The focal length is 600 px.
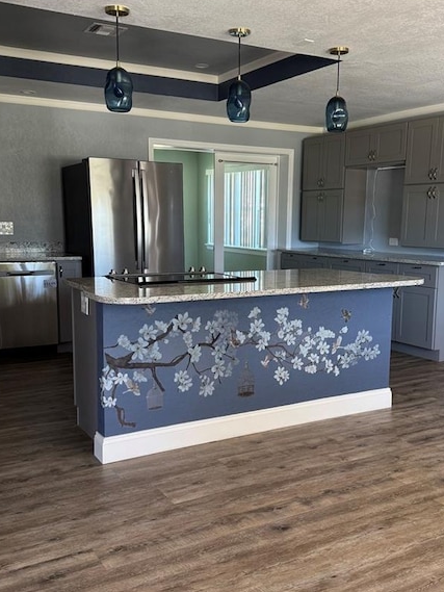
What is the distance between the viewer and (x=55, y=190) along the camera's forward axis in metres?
5.97

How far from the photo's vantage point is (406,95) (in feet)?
17.3

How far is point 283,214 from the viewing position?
7.37 metres

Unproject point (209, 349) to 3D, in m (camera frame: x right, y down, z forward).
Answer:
(-0.07, 0.31, 3.47)

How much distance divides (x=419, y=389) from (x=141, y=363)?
2.39 m

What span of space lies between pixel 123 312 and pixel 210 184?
4.62m

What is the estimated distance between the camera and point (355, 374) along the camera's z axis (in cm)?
404

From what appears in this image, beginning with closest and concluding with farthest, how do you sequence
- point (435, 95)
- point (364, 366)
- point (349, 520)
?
point (349, 520), point (364, 366), point (435, 95)

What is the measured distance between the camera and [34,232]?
19.5 ft

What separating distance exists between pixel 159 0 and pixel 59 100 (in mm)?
2947

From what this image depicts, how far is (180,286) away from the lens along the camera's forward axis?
11.3 ft

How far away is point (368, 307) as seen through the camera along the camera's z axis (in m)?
4.04

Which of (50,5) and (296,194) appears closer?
(50,5)

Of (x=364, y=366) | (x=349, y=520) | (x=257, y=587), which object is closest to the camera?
(x=257, y=587)

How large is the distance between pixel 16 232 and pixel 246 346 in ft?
10.7

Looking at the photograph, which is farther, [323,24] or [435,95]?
[435,95]

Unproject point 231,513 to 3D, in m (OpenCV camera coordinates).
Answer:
(0.04, 0.98, 2.67)

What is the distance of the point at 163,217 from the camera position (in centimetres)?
568

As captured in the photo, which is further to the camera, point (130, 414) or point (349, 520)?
point (130, 414)

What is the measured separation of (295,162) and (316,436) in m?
4.45

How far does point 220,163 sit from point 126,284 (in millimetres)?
3732

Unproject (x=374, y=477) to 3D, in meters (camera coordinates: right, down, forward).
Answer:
(0.79, 0.94, 3.05)

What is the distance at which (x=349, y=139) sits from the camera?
6618 millimetres
